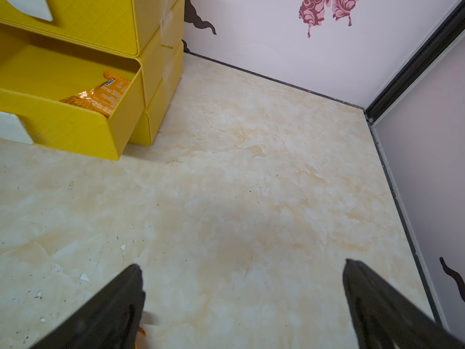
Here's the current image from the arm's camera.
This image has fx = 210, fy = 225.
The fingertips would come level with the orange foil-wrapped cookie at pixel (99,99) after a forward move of 19 cm.
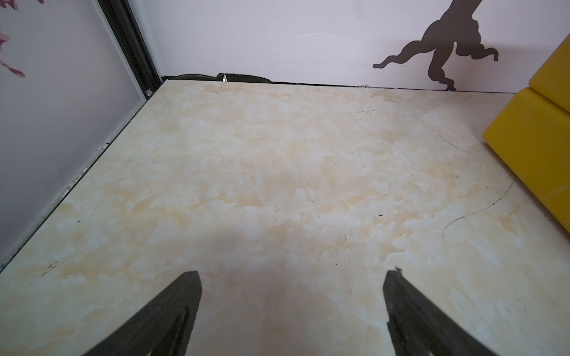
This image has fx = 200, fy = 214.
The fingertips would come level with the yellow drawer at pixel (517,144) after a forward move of 17 cm.
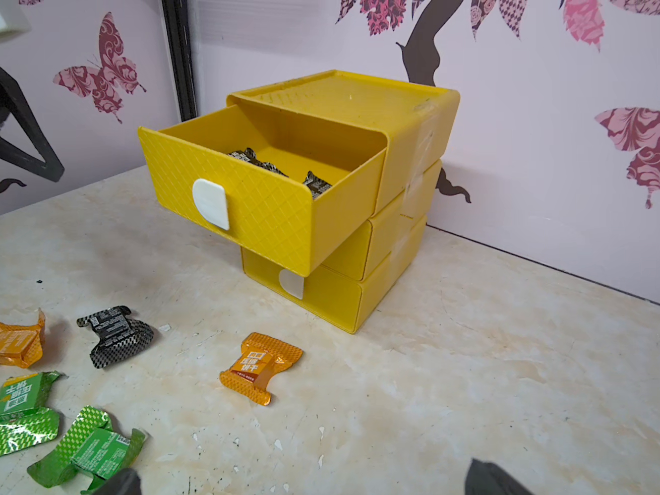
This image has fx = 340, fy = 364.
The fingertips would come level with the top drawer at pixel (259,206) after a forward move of 18 cm.
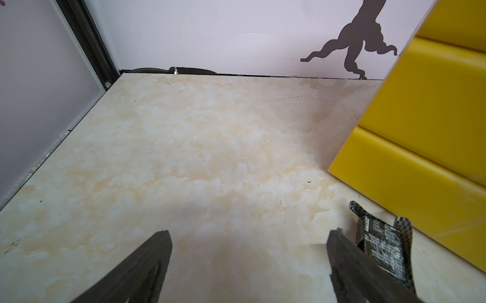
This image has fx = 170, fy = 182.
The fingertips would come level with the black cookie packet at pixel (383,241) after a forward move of 4 cm.
